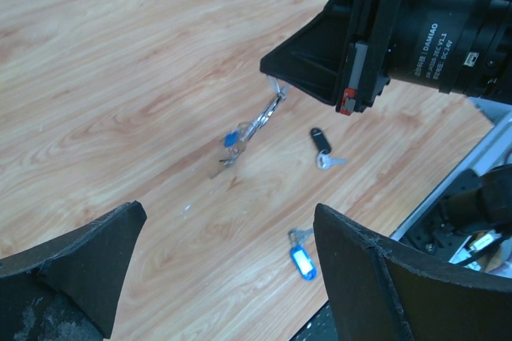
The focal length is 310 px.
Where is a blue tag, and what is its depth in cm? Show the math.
Pixel: (300, 256)
Opposite edges: (294, 247), (313, 278)
Apparent span = √((313 - 294)² + (278 - 247)²) = 36 px
True span ≈ 4.8 cm
Depth = focal length · true span / apparent span = 310 · 4.8 / 36 = 41.3 cm
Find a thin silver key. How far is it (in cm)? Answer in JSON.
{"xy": [325, 161], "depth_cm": 47.8}
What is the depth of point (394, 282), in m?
0.079
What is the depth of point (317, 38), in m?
0.220
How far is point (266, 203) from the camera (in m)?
0.437
